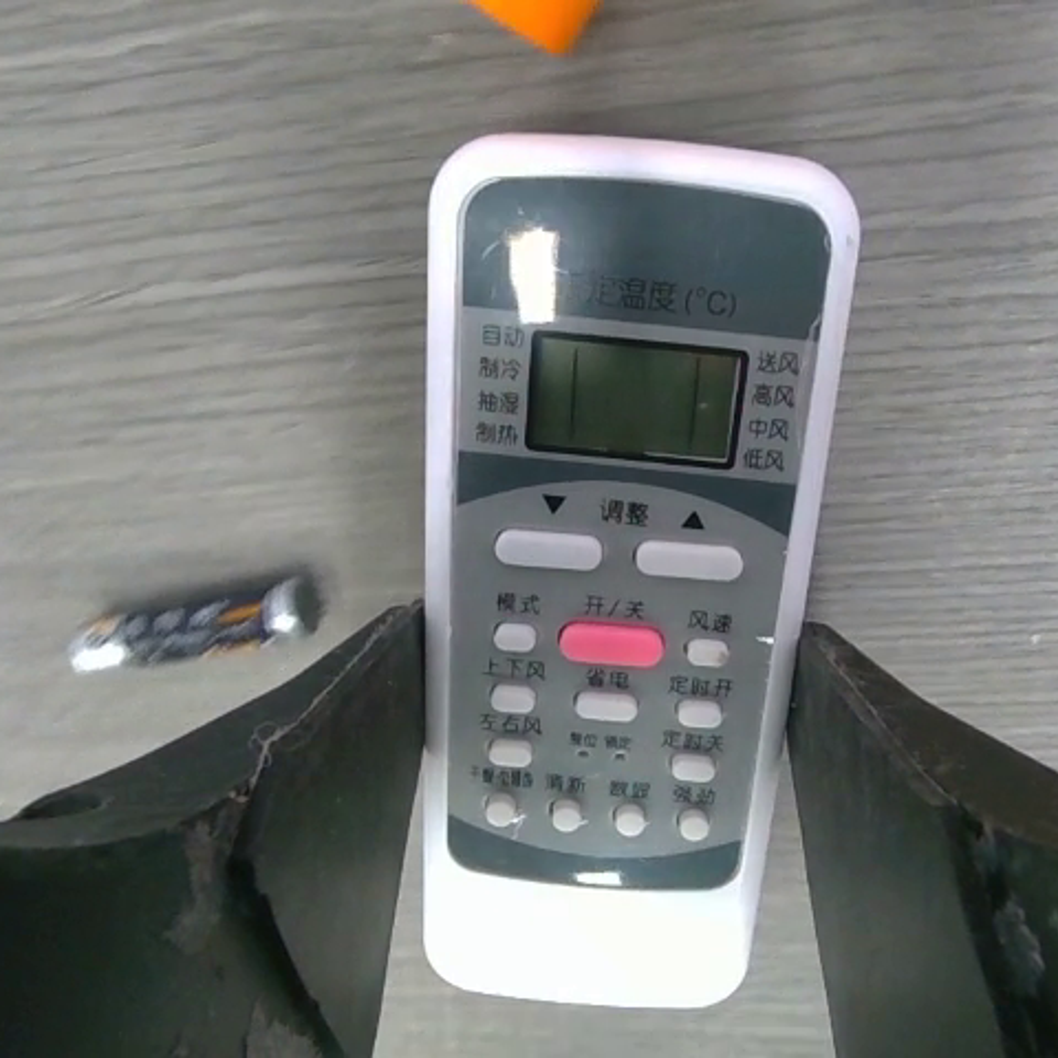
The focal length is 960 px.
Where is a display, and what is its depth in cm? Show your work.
Position in the image: (631, 397)
Edge pixels: (531, 389), (737, 409)
Apparent size = √((737 − 531)² + (409 − 389)²) = 207 px
Actual size ≈ 2.6 cm
Depth = focal length × actual size ÷ apparent size = 960 × 2.6 ÷ 207 = 12.1 cm
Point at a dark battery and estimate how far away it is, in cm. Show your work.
Position in the image: (221, 622)
Edge pixels: (68, 652), (319, 604)
Apparent size = √((319 − 68)² + (652 − 604)²) = 256 px
Actual size ≈ 4.5 cm
Depth = focal length × actual size ÷ apparent size = 960 × 4.5 ÷ 256 = 16.9 cm
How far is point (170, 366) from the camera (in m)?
0.154
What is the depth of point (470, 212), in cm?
11.6
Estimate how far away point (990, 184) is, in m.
0.134
